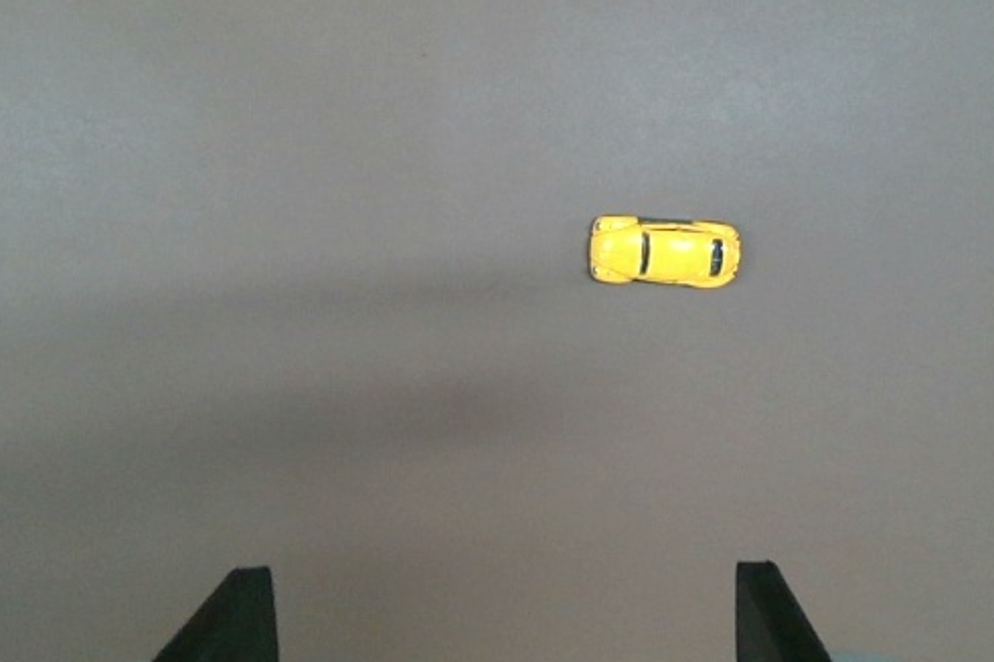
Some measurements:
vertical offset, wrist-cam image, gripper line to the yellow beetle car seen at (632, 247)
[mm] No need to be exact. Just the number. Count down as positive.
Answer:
-45
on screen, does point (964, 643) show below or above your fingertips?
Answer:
below
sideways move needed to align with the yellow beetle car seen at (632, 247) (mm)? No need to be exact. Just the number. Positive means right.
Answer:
64
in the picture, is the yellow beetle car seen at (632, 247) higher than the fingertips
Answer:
yes
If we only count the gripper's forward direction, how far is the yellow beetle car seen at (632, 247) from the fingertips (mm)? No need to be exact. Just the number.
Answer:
382
